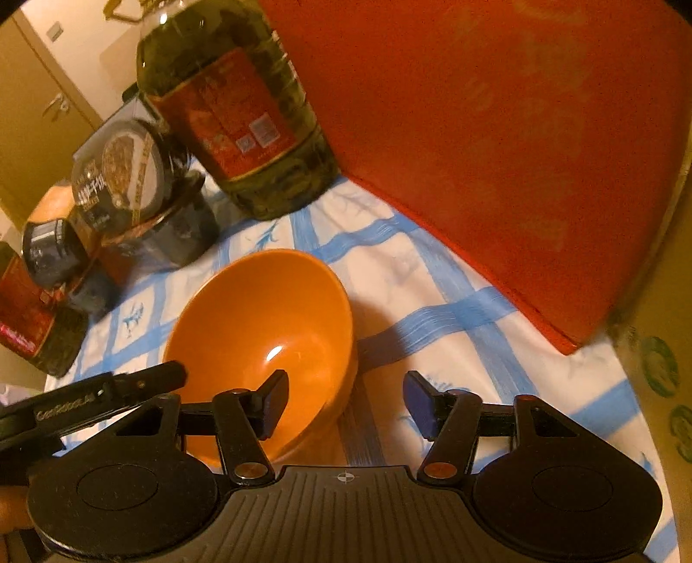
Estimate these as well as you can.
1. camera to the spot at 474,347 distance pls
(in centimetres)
Around 21.1 centimeters.
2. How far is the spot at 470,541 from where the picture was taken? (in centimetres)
3.7 centimeters, roughly.
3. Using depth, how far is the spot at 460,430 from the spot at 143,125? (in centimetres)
The distance is about 37.8 centimeters.
